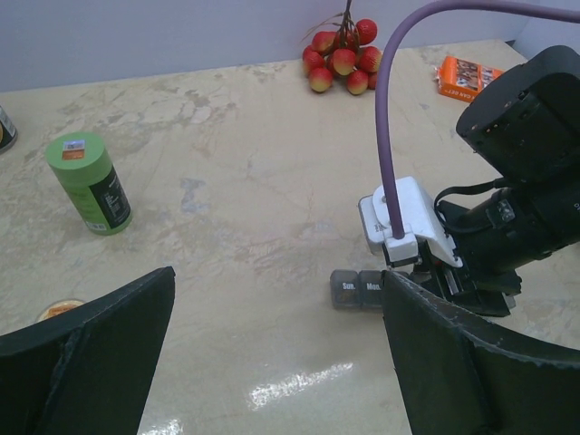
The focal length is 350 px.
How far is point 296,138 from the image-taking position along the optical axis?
51.9cm

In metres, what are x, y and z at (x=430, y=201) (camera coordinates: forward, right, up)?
(0.266, 0.101, 0.014)

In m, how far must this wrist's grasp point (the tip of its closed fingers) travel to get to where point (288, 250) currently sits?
0.26

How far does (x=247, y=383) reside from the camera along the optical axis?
1.049 feet

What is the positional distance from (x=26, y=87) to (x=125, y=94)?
139 mm

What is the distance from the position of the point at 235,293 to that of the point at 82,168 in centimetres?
18.5

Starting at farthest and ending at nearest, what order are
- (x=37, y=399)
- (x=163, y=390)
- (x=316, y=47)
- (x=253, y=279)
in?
(x=316, y=47) > (x=253, y=279) > (x=163, y=390) > (x=37, y=399)

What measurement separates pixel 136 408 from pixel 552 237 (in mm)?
258

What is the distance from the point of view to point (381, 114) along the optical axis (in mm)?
205

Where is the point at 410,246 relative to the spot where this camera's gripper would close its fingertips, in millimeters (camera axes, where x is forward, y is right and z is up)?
(79, 82, 7)

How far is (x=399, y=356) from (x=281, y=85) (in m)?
0.55

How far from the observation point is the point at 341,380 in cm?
33.1

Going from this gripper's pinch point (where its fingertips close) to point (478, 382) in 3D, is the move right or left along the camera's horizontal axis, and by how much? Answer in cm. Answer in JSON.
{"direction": "right", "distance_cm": 4.6}

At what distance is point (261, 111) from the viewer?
547 mm

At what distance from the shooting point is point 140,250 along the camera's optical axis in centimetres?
38.5

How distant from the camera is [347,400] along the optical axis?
0.32 m

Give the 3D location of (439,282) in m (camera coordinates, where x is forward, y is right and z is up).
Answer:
(0.261, 0.107, -0.046)

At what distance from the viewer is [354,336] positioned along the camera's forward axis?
357 mm

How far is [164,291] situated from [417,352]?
3.66 inches

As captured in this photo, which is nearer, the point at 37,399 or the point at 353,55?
the point at 37,399

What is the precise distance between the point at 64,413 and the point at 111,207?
0.32 m

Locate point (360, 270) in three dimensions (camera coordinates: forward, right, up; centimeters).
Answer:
(40.2, 7.3, -5.7)

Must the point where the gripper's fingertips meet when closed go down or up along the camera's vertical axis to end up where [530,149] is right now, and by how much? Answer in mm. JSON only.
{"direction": "up", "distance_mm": 67}

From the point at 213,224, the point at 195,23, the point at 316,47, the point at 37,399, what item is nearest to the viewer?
the point at 37,399

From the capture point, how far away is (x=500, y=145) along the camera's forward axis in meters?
0.21

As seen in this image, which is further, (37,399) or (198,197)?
(198,197)

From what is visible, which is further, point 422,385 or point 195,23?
point 195,23
